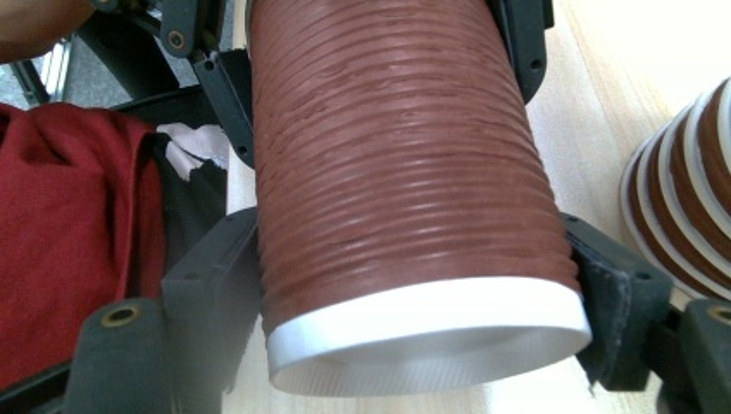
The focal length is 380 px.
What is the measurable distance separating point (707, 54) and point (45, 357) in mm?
361

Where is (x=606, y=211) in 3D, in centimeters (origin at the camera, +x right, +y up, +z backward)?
(10.6, -0.2, -16.5)

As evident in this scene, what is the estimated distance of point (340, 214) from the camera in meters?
0.061

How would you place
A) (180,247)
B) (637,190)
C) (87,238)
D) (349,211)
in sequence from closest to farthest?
(349,211), (637,190), (87,238), (180,247)

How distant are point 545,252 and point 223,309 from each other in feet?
0.186

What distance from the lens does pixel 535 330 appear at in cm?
6.0

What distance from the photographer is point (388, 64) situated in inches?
2.62

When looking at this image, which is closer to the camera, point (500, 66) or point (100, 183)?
point (500, 66)

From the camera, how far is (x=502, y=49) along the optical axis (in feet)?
0.266

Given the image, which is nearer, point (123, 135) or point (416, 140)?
point (416, 140)

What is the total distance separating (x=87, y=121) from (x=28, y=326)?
0.151 m

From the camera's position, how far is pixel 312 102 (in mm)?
69

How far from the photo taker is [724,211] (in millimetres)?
113

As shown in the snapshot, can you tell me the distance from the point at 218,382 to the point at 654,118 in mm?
210

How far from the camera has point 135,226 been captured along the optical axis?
233 millimetres

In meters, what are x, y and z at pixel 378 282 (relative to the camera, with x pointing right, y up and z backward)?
(0.002, -0.011, -0.056)

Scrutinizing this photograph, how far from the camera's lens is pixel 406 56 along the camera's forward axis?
0.067 meters

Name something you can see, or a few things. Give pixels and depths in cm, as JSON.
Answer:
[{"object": "held cup", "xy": [690, 207], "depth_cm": 12.5}]
